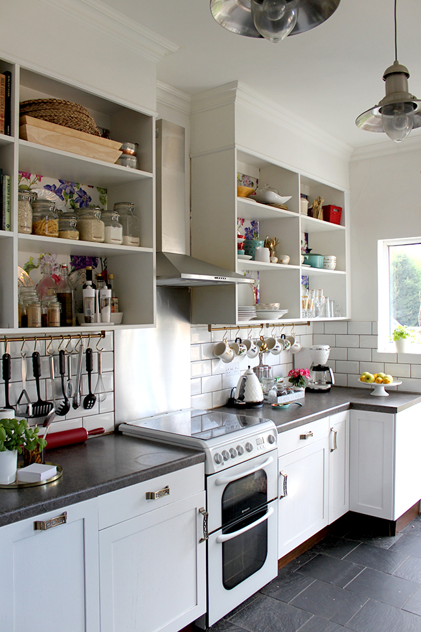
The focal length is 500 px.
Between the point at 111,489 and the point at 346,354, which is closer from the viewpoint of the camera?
the point at 111,489

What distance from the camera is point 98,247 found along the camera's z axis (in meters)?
2.25

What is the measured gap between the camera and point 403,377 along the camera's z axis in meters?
3.89

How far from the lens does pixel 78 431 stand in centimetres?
237

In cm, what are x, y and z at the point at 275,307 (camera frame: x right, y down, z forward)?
(45, -6, 345)

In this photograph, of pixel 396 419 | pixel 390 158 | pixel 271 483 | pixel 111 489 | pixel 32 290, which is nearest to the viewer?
pixel 111 489

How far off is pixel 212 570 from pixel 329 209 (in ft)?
9.33

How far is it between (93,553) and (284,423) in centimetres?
134

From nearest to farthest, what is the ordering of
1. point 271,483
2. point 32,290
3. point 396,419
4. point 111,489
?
1. point 111,489
2. point 32,290
3. point 271,483
4. point 396,419

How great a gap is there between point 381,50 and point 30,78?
1729 mm

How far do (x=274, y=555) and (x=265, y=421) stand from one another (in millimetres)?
719

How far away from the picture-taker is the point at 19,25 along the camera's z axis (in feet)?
6.31

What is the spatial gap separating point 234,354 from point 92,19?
6.60 ft

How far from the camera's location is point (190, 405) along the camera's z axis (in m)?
3.11

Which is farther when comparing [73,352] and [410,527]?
[410,527]

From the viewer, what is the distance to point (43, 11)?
2.01 metres

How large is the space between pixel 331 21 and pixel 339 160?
6.06ft

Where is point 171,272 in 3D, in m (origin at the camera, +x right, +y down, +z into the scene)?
(-0.19, -0.22, 2.50)

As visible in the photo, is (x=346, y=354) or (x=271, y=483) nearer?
(x=271, y=483)

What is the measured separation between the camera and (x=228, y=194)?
302 centimetres

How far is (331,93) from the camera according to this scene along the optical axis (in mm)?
3084

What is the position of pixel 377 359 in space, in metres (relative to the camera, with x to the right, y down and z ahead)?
(1.34, 0.35, 4.03)

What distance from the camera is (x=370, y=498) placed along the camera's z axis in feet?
11.2
